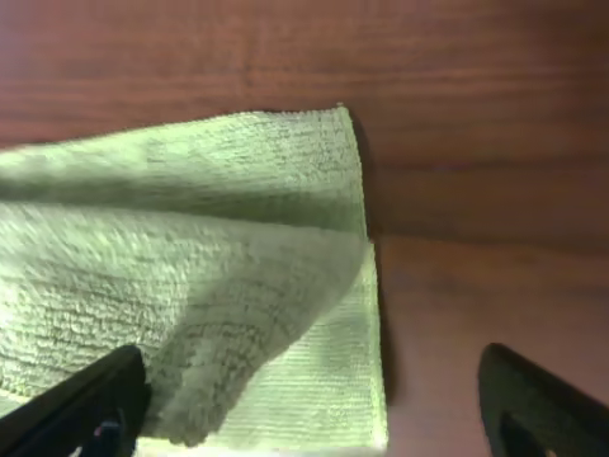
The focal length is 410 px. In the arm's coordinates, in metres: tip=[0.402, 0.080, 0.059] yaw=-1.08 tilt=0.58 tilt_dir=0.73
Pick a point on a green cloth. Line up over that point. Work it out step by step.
Green cloth: at (164, 239)
Spot straight below the gripper: (332, 340)
Error right in the picture ~ -0.060 m
Error up in the picture ~ 0.038 m
Picture right, in the arm's axes = (cos(yaw), sin(yaw)) = (cos(-1.08), sin(-1.08)) = (0.471, -0.882)
Picture up, in the arm's axes = (-sin(yaw), cos(yaw)) = (0.882, 0.471)
Move = error right * picture right + error up * picture up = -0.060 * (0.471, -0.882) + 0.038 * (0.882, 0.471) = (0.005, 0.071) m
Target = tip + move = (0.402, 0.080) + (0.005, 0.071) = (0.407, 0.151) m
Distance to move = sqrt(0.005**2 + 0.071**2) = 0.071 m
Already lined up (within 0.02 m)? 0.071 >= 0.02, so no
